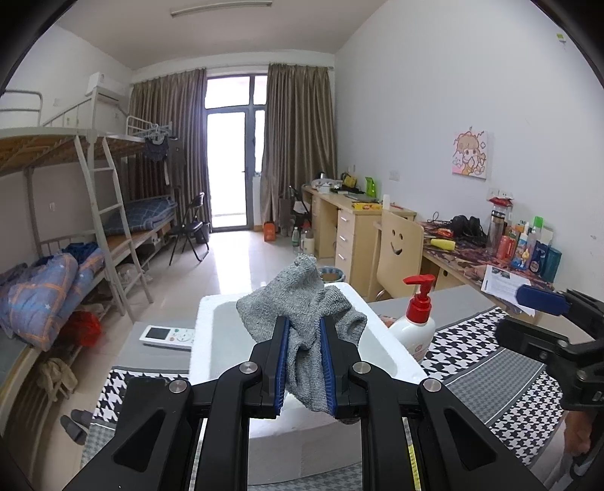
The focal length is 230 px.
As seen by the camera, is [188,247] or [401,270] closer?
[401,270]

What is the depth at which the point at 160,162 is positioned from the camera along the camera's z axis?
2828 millimetres

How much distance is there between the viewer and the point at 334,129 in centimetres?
327.4

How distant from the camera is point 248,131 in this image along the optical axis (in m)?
3.148

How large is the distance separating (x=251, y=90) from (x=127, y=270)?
3145 millimetres

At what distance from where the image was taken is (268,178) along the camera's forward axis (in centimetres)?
332.3

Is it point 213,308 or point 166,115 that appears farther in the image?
point 166,115

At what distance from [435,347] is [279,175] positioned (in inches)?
131.73

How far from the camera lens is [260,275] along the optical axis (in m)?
2.297

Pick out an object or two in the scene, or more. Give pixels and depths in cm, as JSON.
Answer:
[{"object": "white foam box", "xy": [381, 351], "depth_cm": 18.5}, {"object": "remote control", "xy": [168, 335], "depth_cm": 37.2}, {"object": "grey knitted cloth", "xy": [302, 302], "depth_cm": 12.5}]

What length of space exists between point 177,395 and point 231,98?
403.1cm

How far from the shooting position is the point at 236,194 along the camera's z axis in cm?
352.1

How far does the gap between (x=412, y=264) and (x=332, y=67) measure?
3.723 metres

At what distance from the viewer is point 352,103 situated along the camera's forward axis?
2.547 meters

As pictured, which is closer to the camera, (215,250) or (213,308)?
(213,308)

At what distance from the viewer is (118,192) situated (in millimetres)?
1313

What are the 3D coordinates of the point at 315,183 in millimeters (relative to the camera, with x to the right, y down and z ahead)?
(144, -1024, 2896)

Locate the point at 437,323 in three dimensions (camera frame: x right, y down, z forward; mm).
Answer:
(297, 135, 447)
